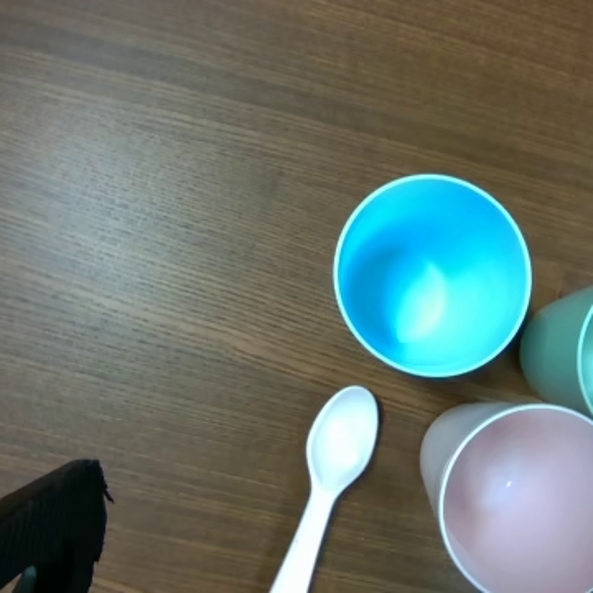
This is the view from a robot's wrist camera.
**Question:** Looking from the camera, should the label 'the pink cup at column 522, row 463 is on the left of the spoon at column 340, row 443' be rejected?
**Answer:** Yes

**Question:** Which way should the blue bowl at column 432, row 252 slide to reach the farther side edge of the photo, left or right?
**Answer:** Left

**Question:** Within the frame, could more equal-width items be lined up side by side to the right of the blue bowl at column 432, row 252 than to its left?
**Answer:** No

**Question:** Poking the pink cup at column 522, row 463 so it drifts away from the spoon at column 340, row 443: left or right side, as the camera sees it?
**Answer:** Left

